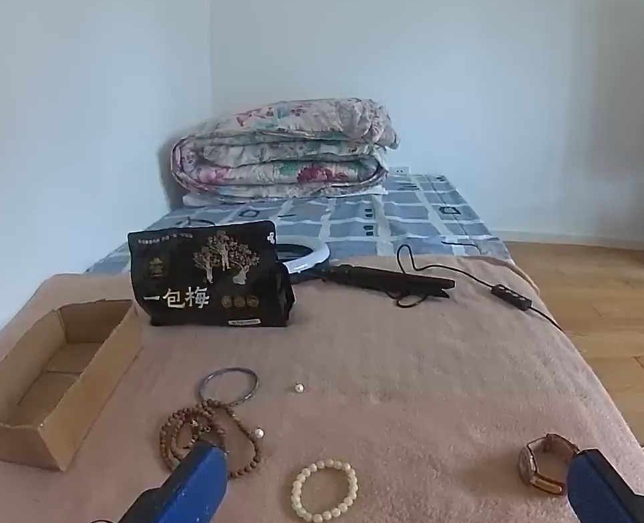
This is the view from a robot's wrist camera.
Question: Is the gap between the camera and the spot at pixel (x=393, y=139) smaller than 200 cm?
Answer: Yes.

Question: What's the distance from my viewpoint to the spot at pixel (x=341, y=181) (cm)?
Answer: 133

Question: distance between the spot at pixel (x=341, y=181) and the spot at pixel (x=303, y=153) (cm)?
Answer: 15

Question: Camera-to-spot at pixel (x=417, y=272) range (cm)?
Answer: 68

